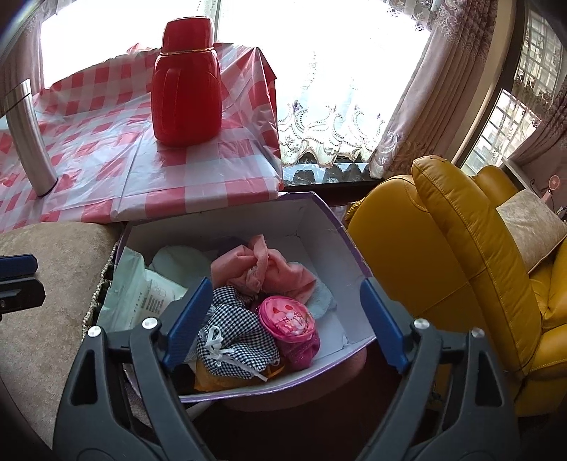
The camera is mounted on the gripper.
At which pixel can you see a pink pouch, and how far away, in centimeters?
[287, 321], 22.8 cm
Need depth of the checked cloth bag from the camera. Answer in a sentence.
The camera sees the checked cloth bag at a depth of 20.9 cm.
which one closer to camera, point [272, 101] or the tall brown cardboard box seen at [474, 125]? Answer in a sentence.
I can't tell, because I don't see any tall brown cardboard box.
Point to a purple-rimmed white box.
[329, 244]
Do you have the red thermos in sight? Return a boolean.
true
